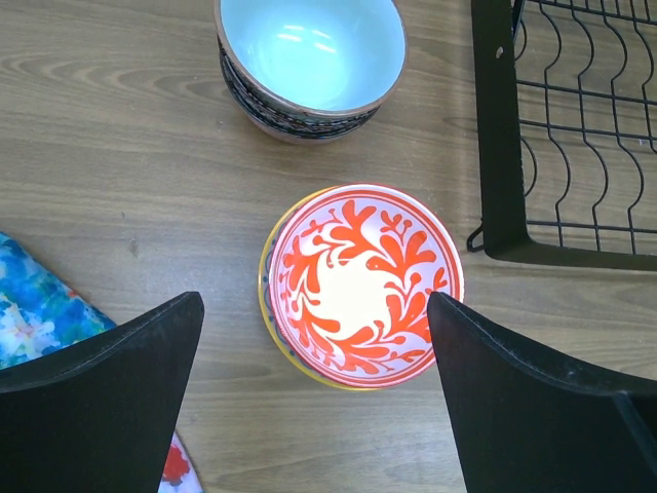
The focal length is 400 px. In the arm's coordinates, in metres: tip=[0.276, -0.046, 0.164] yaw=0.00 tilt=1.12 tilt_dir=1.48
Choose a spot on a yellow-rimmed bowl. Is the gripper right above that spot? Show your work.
Yellow-rimmed bowl: pixel (267, 310)
Spot straight below the gripper: (291, 317)
Error right in the picture ≈ -0.014 m
Error up in the picture ≈ 0.003 m
Picture right, in the arm's axes = (cos(yaw), sin(yaw)) = (cos(0.00), sin(0.00)) = (1.000, 0.000)
Picture up, in the arm's axes = (-sin(yaw), cos(yaw)) = (0.000, 1.000)
Move = error right · picture right + error up · picture up = -0.014 · (1.000, 0.000) + 0.003 · (0.000, 1.000) = (-0.014, 0.003) m
Target = tip + move = (0.276, -0.046) + (-0.014, 0.003) = (0.262, -0.043) m
Length of the move = √((-0.014)² + 0.003²) = 0.014 m
Lined up (within 0.02 m)? 0.014 < 0.02, so yes
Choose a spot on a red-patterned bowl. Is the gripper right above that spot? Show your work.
Red-patterned bowl: pixel (358, 283)
Spot straight below the gripper: (291, 317)
Error right in the picture ≈ 0.047 m
Error up in the picture ≈ 0.025 m
Picture right, in the arm's axes = (cos(yaw), sin(yaw)) = (cos(0.00), sin(0.00)) = (1.000, 0.000)
Picture up, in the arm's axes = (-sin(yaw), cos(yaw)) = (0.000, 1.000)
Move = error right · picture right + error up · picture up = 0.047 · (1.000, 0.000) + 0.025 · (0.000, 1.000) = (0.047, 0.025) m
Target = tip + move = (0.276, -0.046) + (0.047, 0.025) = (0.323, -0.021) m
Length of the move = √(0.047² + 0.025²) = 0.053 m
Lined up (within 0.02 m)? 0.053 ≥ 0.02, so no
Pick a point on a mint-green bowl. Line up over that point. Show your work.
Mint-green bowl: pixel (308, 51)
Spot straight below the gripper: (291, 317)
Error right in the picture ≈ 0.007 m
Error up in the picture ≈ 0.177 m
Picture right, in the arm's axes = (cos(yaw), sin(yaw)) = (cos(0.00), sin(0.00)) = (1.000, 0.000)
Picture up, in the arm's axes = (-sin(yaw), cos(yaw)) = (0.000, 1.000)
Move = error right · picture right + error up · picture up = 0.007 · (1.000, 0.000) + 0.177 · (0.000, 1.000) = (0.007, 0.177) m
Target = tip + move = (0.276, -0.046) + (0.007, 0.177) = (0.283, 0.131) m
Length of the move = √(0.007² + 0.177²) = 0.177 m
Lined up before moving (within 0.02 m)? 0.177 ≥ 0.02, so no
